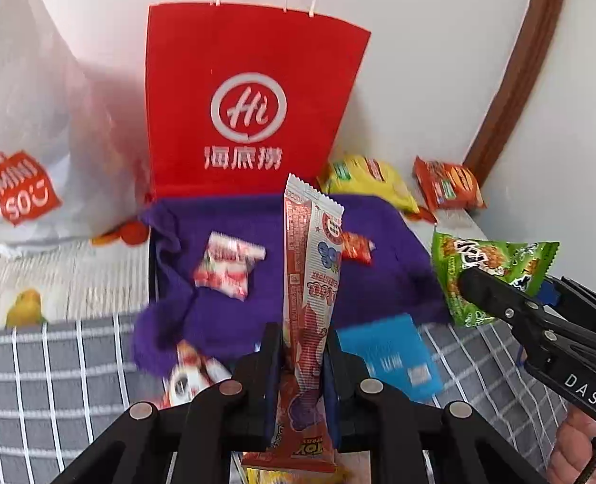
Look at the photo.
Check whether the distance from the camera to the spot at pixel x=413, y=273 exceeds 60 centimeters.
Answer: nope
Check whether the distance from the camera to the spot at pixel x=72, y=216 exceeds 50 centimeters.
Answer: nope
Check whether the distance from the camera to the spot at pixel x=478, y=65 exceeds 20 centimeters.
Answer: yep
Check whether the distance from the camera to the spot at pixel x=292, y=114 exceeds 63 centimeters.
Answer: nope
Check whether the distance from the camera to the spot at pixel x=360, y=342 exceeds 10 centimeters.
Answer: yep
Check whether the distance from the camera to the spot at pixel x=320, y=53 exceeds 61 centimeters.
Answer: nope
